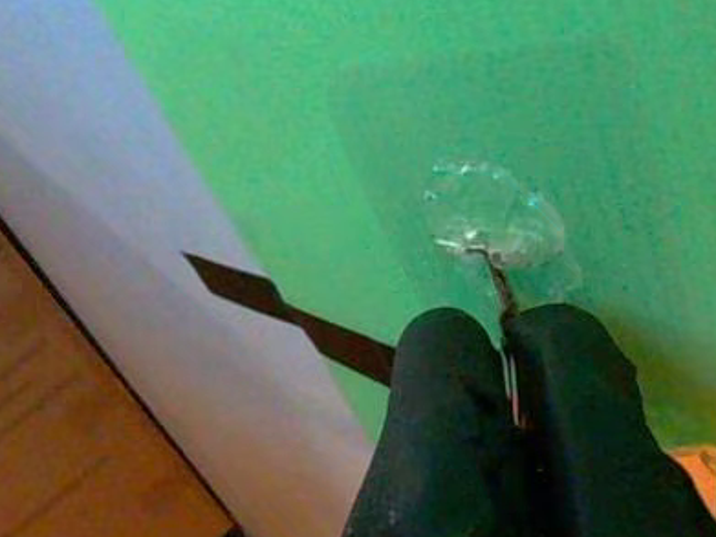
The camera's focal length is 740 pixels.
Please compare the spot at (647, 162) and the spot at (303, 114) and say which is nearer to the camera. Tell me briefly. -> Should be the spot at (647, 162).
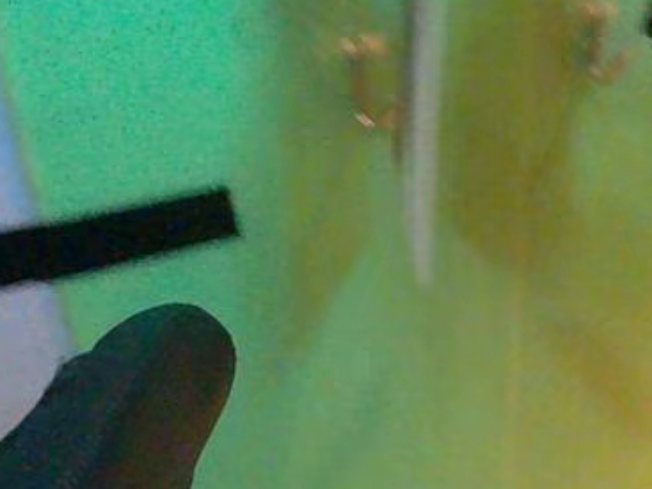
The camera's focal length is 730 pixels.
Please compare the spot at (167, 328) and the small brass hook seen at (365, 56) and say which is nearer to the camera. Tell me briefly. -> Should be the spot at (167, 328).
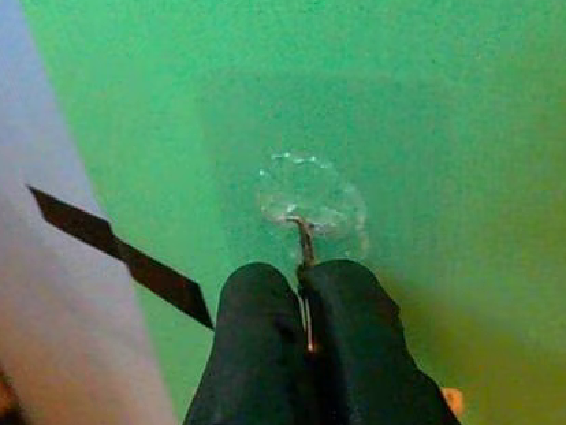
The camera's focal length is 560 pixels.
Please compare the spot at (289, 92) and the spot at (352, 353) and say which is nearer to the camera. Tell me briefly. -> Should be the spot at (352, 353).
